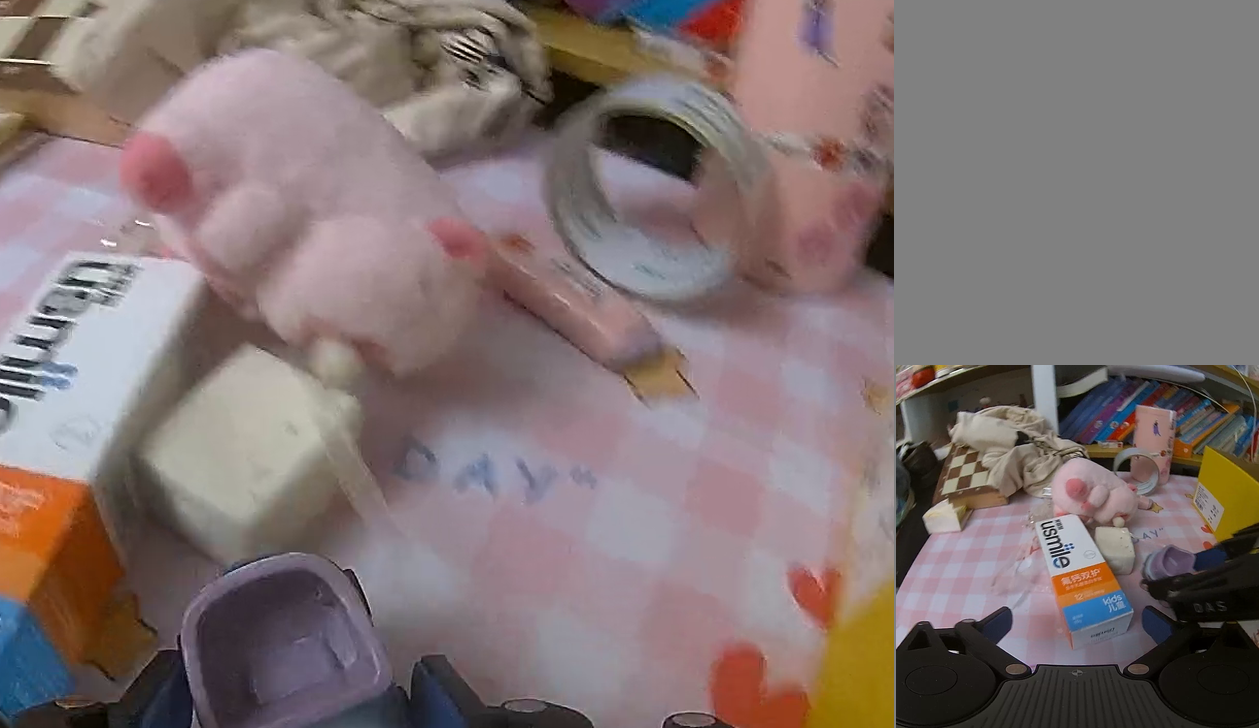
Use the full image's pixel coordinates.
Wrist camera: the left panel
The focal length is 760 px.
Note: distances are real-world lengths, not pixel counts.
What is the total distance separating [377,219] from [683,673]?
14.5 centimetres

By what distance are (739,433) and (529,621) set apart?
0.11 meters

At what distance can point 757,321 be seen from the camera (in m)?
0.31

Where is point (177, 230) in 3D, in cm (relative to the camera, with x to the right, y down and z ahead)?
(-6.9, -3.7, 19.1)

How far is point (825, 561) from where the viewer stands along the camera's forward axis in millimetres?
225

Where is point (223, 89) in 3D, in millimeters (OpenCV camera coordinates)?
(-57, -77, 196)

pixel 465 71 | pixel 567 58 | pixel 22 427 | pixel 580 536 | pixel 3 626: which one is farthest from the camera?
pixel 567 58

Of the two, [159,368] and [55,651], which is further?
[159,368]

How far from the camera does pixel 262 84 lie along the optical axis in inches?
7.81

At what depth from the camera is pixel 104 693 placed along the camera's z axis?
0.17 meters

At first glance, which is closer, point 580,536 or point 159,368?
point 159,368

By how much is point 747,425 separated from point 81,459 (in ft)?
0.71

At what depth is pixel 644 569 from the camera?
214mm

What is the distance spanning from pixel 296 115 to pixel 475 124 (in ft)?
0.57

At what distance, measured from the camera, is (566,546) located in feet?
0.71

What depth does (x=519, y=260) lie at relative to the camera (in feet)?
0.93

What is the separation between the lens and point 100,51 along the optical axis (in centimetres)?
28.3
